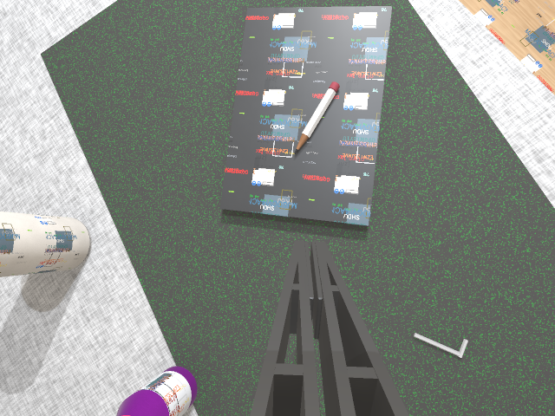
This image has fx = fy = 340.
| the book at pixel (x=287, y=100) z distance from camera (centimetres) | 37.7 |
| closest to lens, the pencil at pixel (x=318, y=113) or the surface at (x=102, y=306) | pencil at pixel (x=318, y=113) |
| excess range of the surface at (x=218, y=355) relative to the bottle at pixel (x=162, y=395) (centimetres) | 5.4 |
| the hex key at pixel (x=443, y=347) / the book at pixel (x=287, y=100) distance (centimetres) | 30.0 |
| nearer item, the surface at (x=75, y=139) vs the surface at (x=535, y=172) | surface at (x=535, y=172) |
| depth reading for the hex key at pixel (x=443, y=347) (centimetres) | 33.3 |
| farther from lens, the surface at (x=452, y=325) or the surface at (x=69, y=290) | surface at (x=69, y=290) |
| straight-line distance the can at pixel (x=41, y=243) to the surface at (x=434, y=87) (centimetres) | 44.5 |
